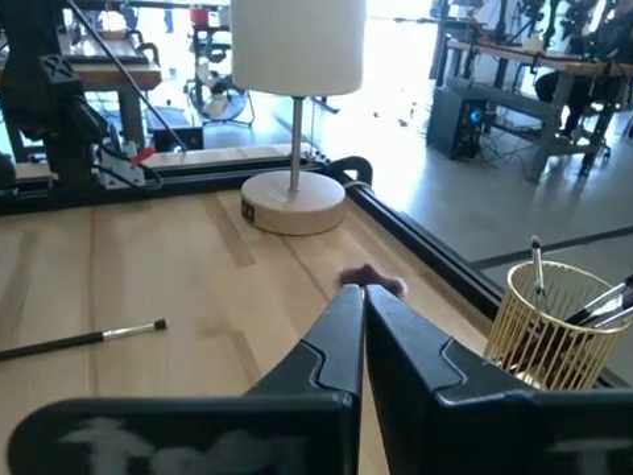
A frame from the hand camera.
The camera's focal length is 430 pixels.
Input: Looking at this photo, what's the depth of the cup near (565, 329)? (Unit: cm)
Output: Approx. 26.3 cm.
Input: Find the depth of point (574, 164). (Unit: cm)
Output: Approx. 349.6 cm.
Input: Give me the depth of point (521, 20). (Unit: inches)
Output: Approx. 130.2 in.
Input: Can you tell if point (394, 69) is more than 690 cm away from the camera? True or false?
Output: False.
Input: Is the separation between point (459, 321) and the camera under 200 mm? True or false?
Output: False.
